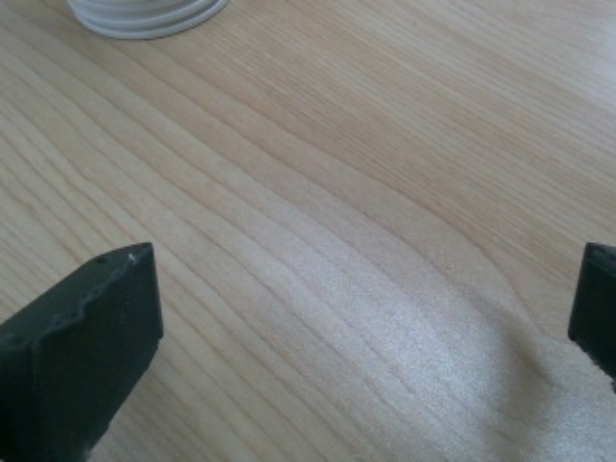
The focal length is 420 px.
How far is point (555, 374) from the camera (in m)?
0.104
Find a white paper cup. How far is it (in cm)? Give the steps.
Location: (133, 20)
Edge pixels: (79, 19), (205, 19)
Apparent size = 205 − 79 = 126 px
True size ≈ 5.1 cm
Distance = focal length × true size / apparent size = 420 × 5.1 / 126 = 17.0 cm
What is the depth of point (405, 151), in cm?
13.9
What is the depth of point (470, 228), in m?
0.125
